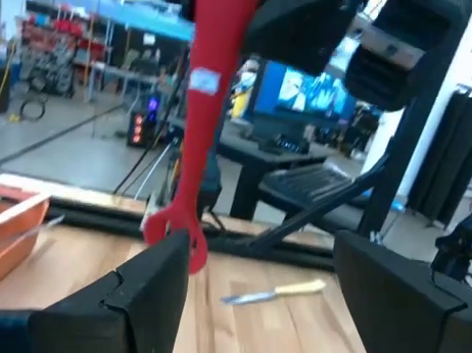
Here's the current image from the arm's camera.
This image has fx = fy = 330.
(1) need to line the fingers up with the red spatula, which way, left or right? Answer in JSON.
Solution: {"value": "left"}
(2) Homework: in the wrist camera image, how far above or below the gripper axis is the red spatula? Give it in centimetres. Roughly is fine. Answer in JSON. Positive means up.
Solution: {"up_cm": 7}
(3) what's the forward distance to the red spatula from the fingertips along the gripper's axis
Give it in centimetres. Roughly is fine. Answer in JSON.
Solution: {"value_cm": 4}
